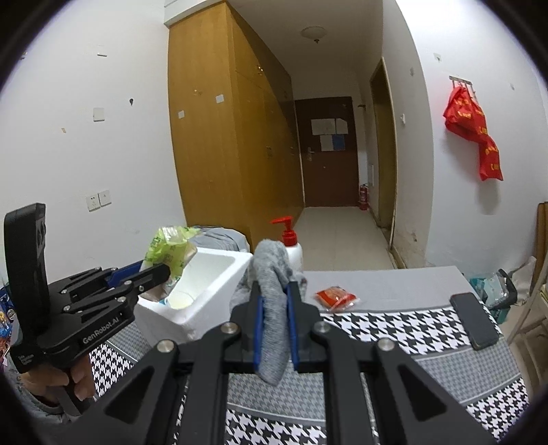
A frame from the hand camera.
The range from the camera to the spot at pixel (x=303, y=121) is three hundred thirty-eight centimetres.
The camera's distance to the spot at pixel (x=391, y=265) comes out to one hundred seventy-eight centimetres.
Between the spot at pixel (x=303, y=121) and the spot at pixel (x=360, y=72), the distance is one hundred forty centimetres.
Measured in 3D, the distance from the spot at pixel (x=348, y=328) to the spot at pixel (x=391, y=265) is one hundred seventy-four centimetres.
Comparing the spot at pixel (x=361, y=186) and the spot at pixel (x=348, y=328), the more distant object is the spot at pixel (x=361, y=186).
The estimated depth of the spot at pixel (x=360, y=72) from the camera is two hundred forty-three centimetres.
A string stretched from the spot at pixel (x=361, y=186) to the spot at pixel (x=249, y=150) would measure two hundred sixty-one centimetres.
